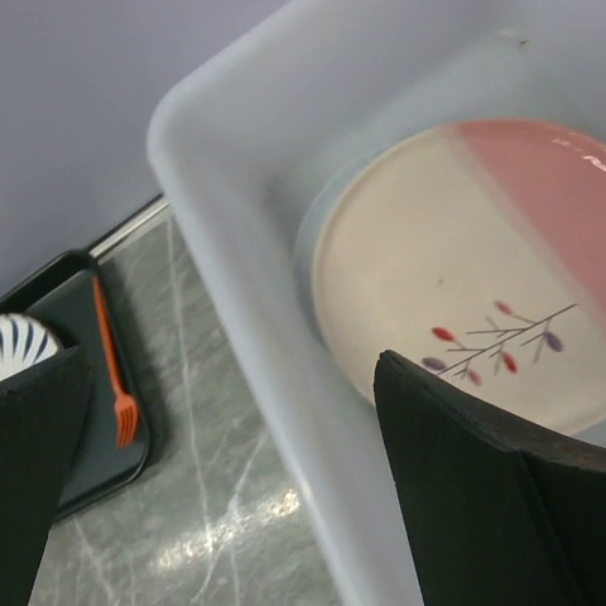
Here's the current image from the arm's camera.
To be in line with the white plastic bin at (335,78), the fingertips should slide seven centimetres right.
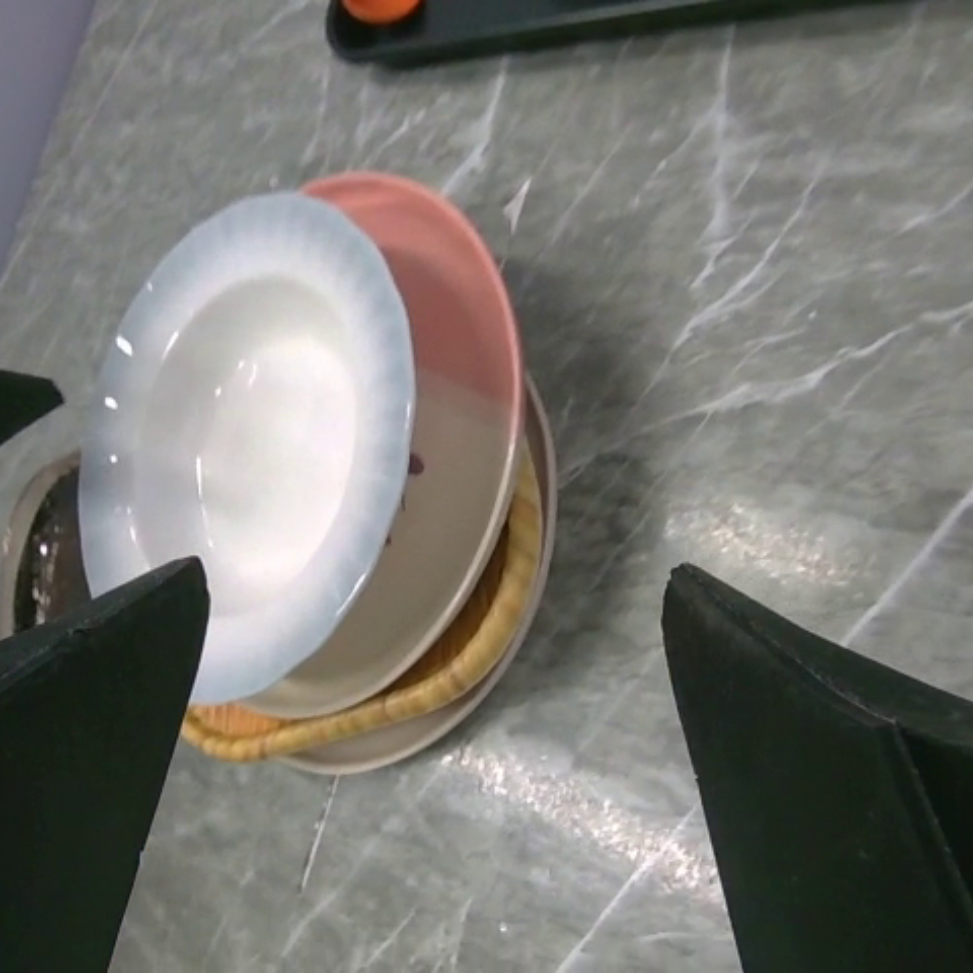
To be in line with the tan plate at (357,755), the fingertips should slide three centimetres left.
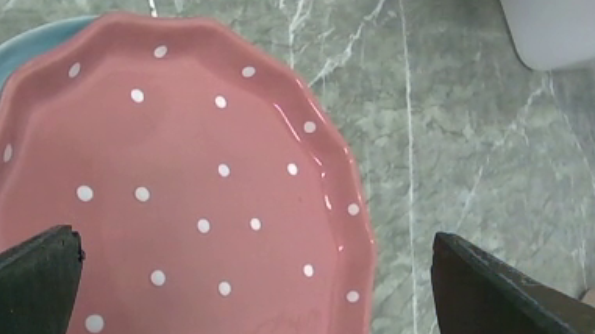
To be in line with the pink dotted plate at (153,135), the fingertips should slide five centimetres left.
